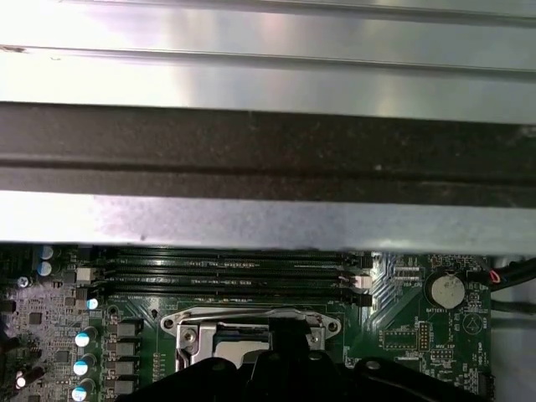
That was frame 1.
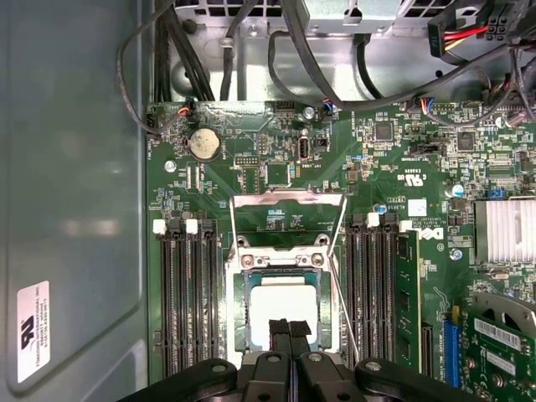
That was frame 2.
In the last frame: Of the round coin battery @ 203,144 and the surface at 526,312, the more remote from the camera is the round coin battery @ 203,144.
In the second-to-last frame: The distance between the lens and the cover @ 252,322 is nineteen centimetres.
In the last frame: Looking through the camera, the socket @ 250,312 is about twenty-two centimetres away.
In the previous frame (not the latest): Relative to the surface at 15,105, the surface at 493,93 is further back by eighteen centimetres.
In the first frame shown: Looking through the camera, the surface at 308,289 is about nineteen centimetres away.
